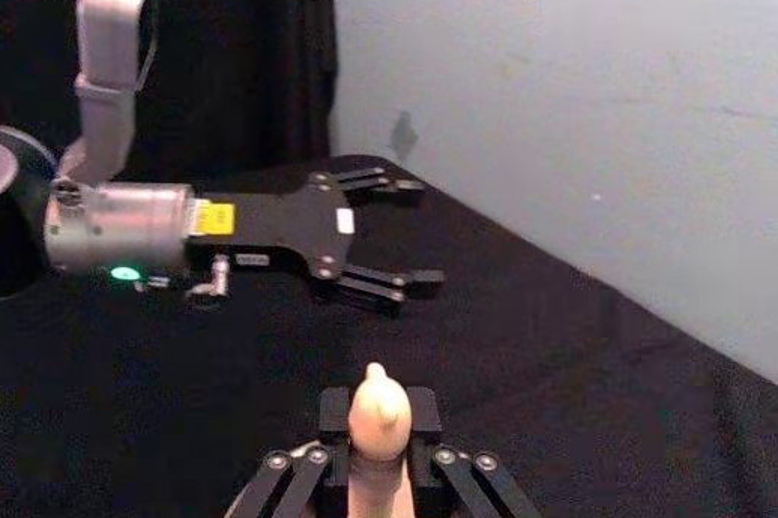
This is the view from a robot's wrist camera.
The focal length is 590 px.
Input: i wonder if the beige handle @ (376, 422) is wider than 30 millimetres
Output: No
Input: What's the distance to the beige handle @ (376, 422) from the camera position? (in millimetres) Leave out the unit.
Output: 140
